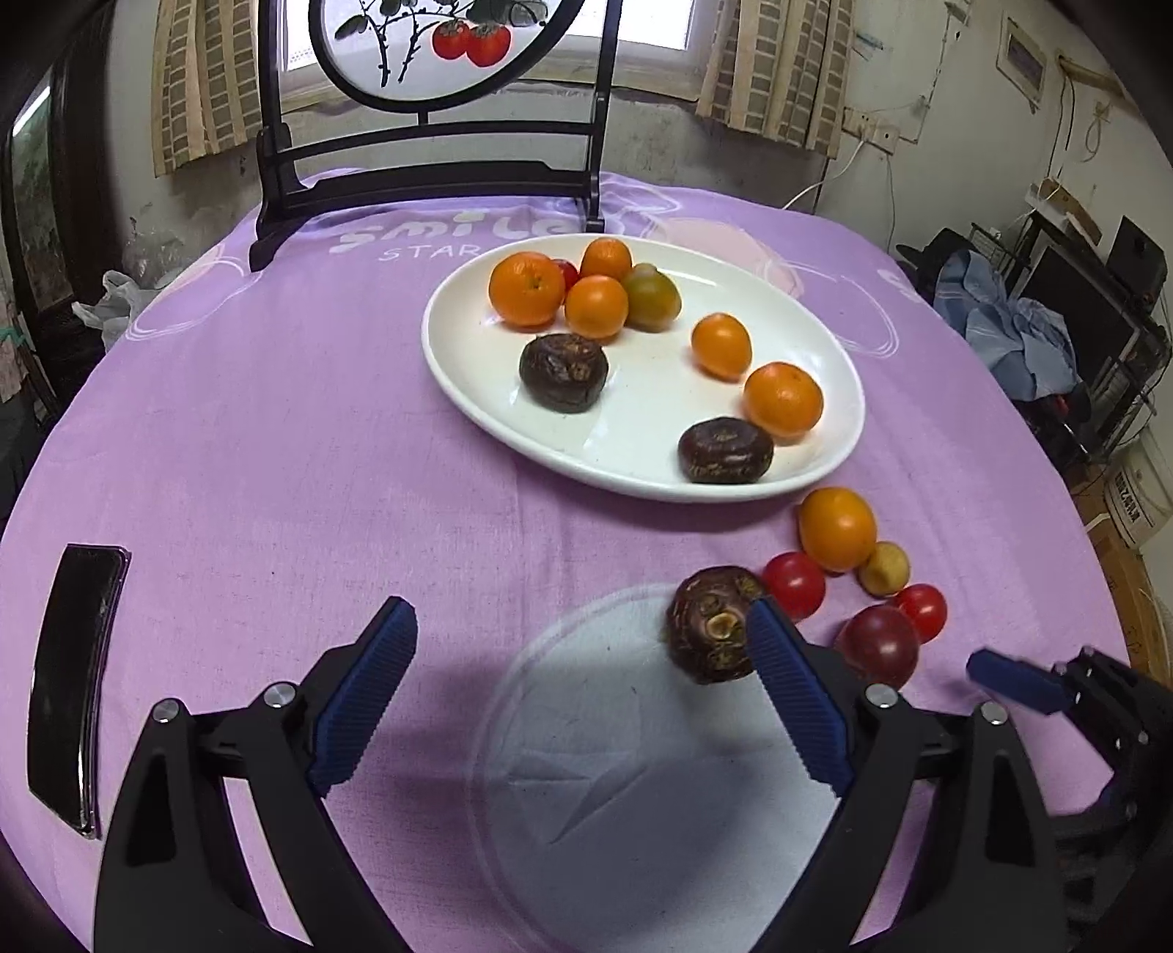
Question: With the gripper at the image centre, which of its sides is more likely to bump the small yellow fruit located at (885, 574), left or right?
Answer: right

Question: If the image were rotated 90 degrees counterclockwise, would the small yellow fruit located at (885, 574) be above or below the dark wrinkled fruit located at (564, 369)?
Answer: above

